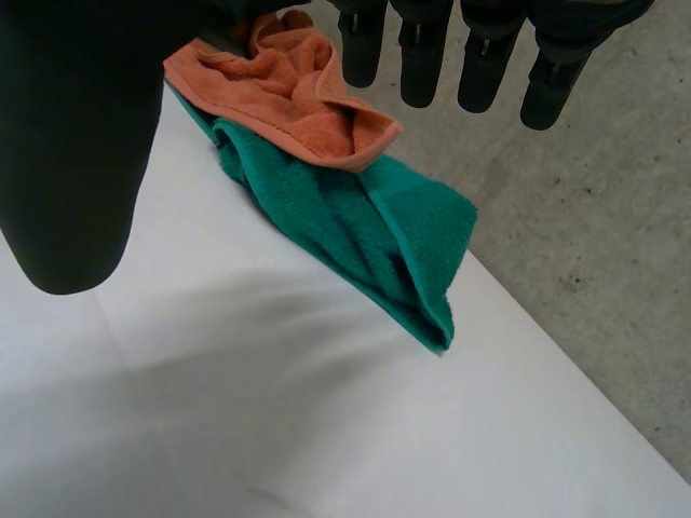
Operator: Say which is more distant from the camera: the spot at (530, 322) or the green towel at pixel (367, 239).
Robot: Of the spot at (530, 322) and the green towel at pixel (367, 239), the more distant from the viewpoint is the spot at (530, 322).
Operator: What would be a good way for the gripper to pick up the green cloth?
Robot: Pinch its loose free corner and lift gently, taking care not to drag the cloth resting on it.
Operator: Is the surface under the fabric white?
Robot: Yes, it's white.
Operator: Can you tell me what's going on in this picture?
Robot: A black robotic hand hovers over a white surface where an orange towel and a green towel lie near the edge, with a grey speckled floor beyond.
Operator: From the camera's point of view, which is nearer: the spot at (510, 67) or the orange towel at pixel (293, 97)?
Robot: When the spot at (510, 67) and the orange towel at pixel (293, 97) are compared by distance to the camera, the closer is the orange towel at pixel (293, 97).
